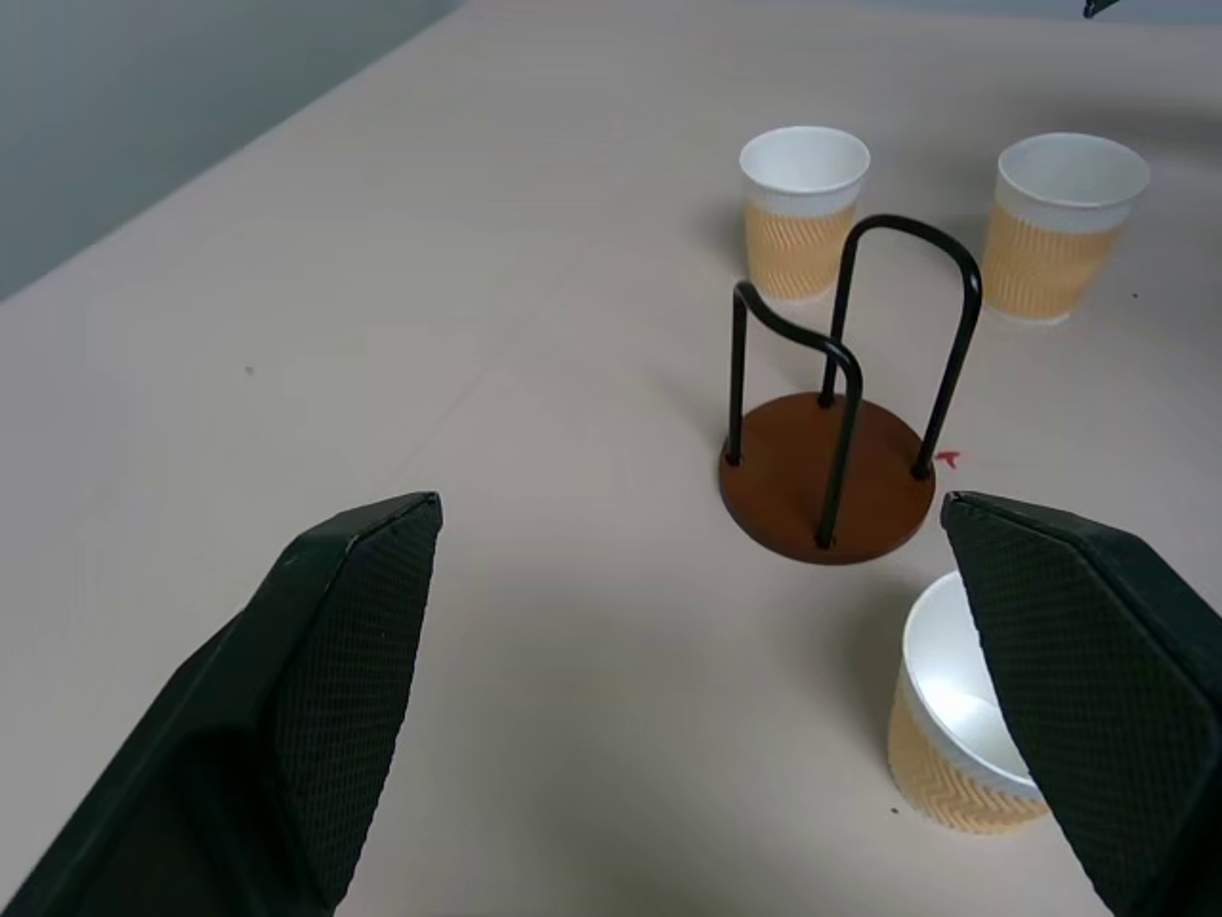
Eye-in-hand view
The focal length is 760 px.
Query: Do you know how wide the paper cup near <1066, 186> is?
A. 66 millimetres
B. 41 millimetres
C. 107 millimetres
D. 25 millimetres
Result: A
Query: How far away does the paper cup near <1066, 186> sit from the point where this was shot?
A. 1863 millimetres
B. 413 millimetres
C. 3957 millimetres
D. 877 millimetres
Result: B
